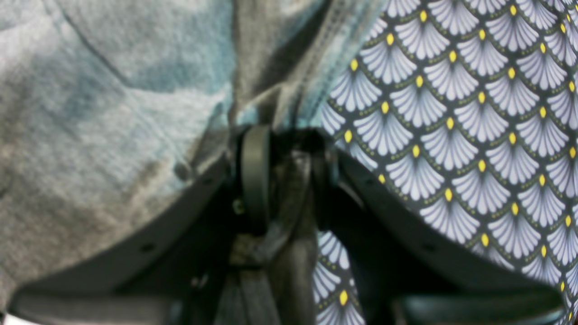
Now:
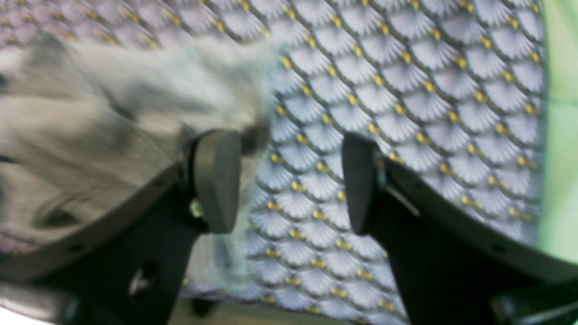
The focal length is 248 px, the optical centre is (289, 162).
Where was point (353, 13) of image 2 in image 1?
out of view
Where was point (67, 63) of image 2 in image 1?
out of view
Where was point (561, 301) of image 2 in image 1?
on the gripper
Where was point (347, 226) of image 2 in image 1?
hidden
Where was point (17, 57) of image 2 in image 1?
out of view
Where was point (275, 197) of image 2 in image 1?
hidden
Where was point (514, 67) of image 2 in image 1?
out of view
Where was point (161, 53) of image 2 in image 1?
out of view
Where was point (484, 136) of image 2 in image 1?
out of view
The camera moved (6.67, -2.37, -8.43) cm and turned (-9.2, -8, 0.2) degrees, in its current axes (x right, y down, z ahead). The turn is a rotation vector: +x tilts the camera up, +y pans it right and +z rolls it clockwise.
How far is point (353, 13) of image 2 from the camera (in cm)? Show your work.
Match in image 1: out of view, so can't triangulate
Depth ≈ 19.4 cm
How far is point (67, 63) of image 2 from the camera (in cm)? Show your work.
Match in image 1: out of view, so can't triangulate
Depth ≈ 19.8 cm
